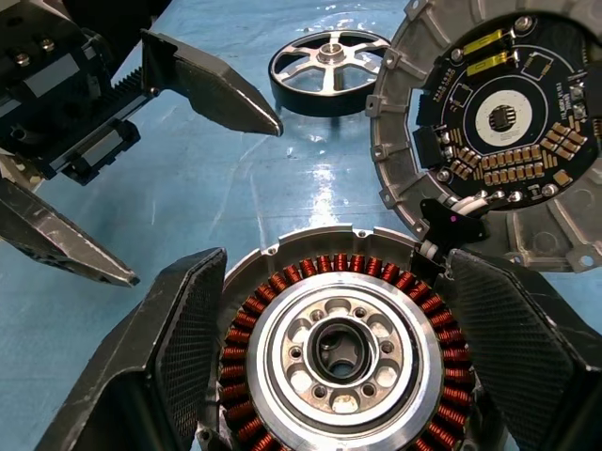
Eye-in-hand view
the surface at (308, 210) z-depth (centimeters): 19.1
